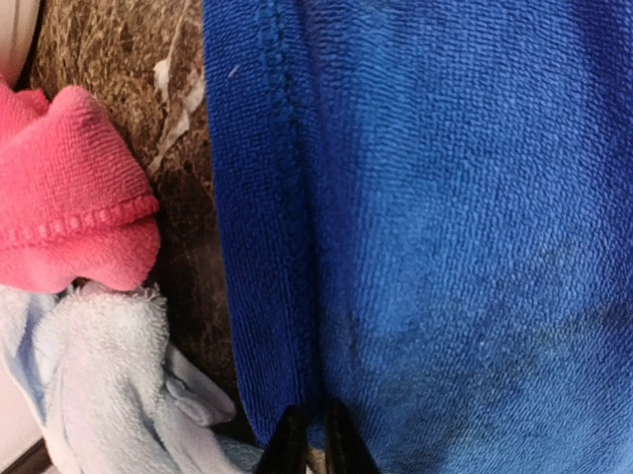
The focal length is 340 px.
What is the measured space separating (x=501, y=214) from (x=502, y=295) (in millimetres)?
18

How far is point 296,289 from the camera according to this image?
0.081m

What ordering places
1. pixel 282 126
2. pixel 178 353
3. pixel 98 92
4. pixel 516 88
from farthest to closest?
pixel 178 353
pixel 98 92
pixel 282 126
pixel 516 88

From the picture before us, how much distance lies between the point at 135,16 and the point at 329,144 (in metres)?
0.072

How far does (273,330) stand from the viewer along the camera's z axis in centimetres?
8.7

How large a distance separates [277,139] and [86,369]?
0.304ft

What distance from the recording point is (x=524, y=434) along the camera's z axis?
70 millimetres

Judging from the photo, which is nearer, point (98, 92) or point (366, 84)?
point (366, 84)

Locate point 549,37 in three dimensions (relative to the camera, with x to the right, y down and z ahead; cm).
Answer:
(4.2, -3.5, 4.1)

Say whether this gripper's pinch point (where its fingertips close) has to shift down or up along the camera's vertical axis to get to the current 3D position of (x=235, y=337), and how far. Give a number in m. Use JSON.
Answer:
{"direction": "up", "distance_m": 0.025}

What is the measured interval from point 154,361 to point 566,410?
0.123m

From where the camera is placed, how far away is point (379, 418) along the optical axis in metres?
0.087

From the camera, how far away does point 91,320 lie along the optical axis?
91 millimetres

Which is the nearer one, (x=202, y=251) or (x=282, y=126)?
(x=282, y=126)

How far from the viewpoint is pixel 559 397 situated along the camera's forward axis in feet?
0.206

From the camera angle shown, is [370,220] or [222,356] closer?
[370,220]

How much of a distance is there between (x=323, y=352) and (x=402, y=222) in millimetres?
44

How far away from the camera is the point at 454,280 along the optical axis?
65mm

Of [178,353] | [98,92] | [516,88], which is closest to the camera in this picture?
[516,88]

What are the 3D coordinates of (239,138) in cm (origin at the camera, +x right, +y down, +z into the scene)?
(-1.5, -2.2, 7.1)

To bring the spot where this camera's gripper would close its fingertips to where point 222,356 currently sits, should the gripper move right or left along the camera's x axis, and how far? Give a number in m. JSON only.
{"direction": "left", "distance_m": 0.033}

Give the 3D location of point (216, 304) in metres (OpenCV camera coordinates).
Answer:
(-0.029, 0.021, 0.102)

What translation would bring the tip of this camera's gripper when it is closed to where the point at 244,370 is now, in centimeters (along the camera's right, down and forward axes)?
(-2.2, -1.4, 0.4)

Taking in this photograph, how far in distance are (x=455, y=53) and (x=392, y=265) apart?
0.141ft

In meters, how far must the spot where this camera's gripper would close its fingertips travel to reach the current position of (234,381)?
0.037

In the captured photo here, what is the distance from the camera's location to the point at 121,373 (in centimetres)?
8.9

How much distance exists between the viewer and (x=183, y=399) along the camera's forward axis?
0.356 feet
